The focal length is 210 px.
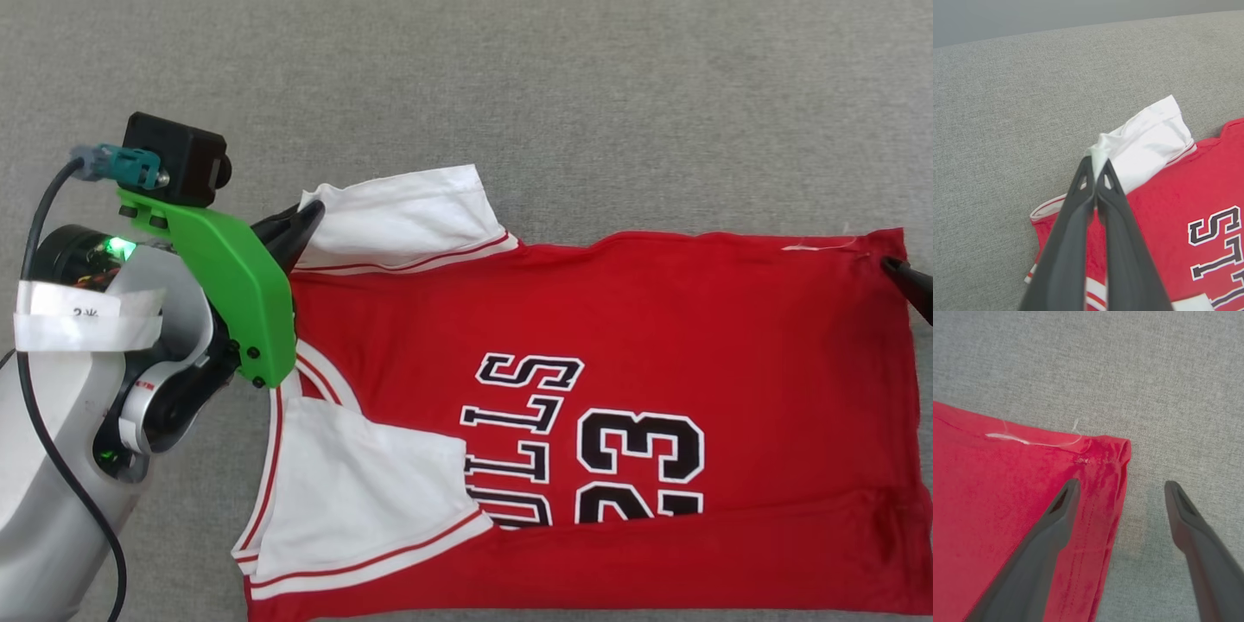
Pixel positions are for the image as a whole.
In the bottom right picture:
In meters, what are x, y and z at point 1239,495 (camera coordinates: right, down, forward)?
(0.101, 0.020, 0.129)

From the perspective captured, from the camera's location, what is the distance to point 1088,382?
0.455ft

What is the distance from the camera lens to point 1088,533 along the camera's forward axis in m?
0.133

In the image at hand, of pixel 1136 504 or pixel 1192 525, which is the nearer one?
pixel 1192 525

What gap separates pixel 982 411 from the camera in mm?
142

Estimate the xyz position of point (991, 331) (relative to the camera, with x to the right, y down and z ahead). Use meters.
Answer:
(-0.064, -0.090, 0.145)

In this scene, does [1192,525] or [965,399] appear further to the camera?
[965,399]

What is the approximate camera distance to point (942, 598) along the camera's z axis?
14.1 cm

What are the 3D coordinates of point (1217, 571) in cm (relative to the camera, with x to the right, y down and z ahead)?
(3.8, 3.2, 5.9)

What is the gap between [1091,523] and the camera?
0.133 m

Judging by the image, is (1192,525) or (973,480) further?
(973,480)

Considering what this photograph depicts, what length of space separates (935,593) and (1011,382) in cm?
14.3

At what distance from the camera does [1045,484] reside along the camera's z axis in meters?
0.134

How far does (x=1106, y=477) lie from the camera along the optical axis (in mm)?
132

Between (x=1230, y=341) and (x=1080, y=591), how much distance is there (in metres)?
0.197

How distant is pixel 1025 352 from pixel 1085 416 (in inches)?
2.31

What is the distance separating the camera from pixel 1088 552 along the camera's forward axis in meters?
0.133

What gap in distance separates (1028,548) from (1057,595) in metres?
0.084

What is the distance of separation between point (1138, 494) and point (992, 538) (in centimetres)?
9.5

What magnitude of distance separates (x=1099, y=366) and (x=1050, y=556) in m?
0.119

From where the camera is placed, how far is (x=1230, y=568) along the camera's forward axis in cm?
5.8
